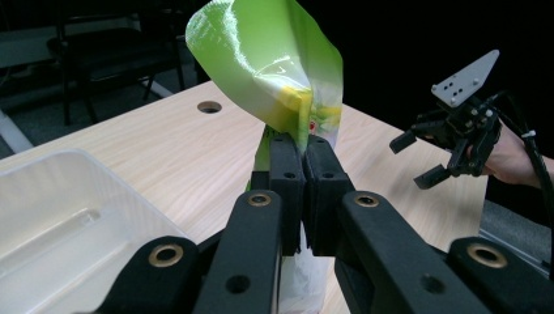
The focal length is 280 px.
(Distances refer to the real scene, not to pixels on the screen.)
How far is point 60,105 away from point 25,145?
0.379 meters

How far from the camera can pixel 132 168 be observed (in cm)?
42.7

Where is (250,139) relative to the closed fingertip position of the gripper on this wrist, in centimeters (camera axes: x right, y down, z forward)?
(-5.9, -3.5, 40.9)

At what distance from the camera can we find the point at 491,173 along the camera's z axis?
16.00 inches

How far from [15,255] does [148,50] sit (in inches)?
44.42

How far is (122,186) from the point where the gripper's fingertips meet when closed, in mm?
238

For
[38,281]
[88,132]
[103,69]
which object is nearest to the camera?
[38,281]

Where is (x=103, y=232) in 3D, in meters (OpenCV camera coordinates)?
(-0.182, 0.079, 0.296)

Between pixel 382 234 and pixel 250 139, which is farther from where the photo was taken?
pixel 250 139

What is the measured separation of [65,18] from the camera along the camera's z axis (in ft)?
3.139

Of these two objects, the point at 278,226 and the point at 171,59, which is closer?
the point at 278,226

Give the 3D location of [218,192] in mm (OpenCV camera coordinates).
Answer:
(-85, 52, 414)

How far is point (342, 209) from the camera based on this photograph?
0.247 feet

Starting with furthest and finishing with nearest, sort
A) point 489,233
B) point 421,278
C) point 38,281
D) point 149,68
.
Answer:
point 489,233 → point 149,68 → point 38,281 → point 421,278

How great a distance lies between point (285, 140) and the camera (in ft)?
0.353

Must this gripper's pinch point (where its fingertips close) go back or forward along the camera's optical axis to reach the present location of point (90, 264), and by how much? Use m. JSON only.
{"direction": "forward", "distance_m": 0.192}

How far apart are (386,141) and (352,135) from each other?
0.237 feet

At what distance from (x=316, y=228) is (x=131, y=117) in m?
0.526

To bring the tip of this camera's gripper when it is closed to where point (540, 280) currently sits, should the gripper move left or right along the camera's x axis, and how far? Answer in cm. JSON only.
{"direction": "right", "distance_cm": 3.8}

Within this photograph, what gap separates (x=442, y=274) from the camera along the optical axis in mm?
51

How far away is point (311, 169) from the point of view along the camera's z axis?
0.090 m

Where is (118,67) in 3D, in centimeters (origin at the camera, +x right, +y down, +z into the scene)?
(-63.3, -35.8, 112.2)

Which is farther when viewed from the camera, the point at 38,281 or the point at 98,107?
the point at 98,107

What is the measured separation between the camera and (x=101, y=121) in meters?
1.530

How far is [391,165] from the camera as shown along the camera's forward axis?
0.527 meters

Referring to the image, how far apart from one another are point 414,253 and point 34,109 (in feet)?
6.648

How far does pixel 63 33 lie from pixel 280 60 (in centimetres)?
119.5
